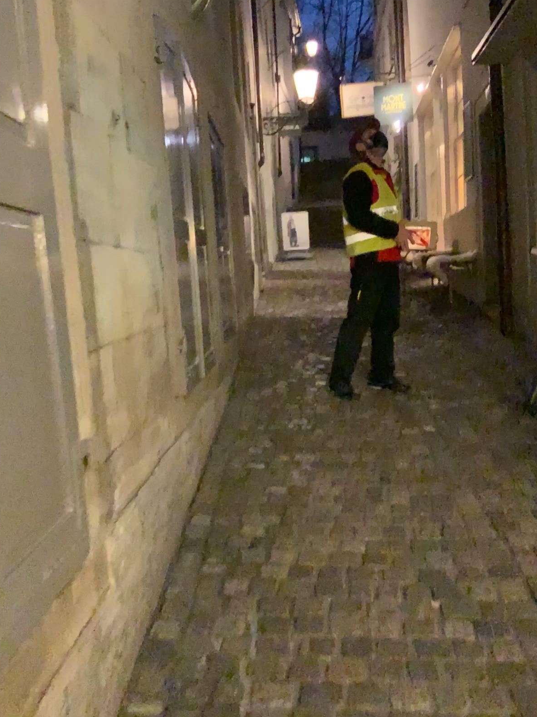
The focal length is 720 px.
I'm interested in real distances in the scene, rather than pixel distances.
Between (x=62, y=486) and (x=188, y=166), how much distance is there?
8.07ft

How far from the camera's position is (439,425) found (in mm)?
4005

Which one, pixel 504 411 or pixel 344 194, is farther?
pixel 344 194

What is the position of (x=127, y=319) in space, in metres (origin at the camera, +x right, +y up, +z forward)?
(-0.45, 0.12, 2.29)

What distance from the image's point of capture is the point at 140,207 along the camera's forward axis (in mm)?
2559

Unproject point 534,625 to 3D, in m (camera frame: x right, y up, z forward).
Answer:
(0.78, -0.79, 2.11)

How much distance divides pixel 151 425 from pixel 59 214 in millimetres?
1113

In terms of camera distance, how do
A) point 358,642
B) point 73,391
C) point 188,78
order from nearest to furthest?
point 73,391 → point 358,642 → point 188,78

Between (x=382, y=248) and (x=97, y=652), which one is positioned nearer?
(x=97, y=652)

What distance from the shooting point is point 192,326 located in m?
3.52

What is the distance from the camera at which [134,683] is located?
1.89 meters

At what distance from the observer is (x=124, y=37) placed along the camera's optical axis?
94.0 inches

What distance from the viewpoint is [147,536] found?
7.15 ft

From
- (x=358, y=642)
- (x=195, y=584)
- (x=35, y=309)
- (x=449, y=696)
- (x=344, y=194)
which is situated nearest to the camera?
(x=35, y=309)

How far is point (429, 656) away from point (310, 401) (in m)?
2.71

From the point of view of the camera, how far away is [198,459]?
3.41m

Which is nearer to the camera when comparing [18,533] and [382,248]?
[18,533]

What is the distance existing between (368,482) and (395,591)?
3.15 feet

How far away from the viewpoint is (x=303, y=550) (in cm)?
263

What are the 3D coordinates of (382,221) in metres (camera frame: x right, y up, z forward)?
(0.73, 0.88, 4.64)

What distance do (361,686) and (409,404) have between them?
107 inches

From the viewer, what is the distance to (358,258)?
4.71 m

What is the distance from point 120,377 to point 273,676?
0.94 m
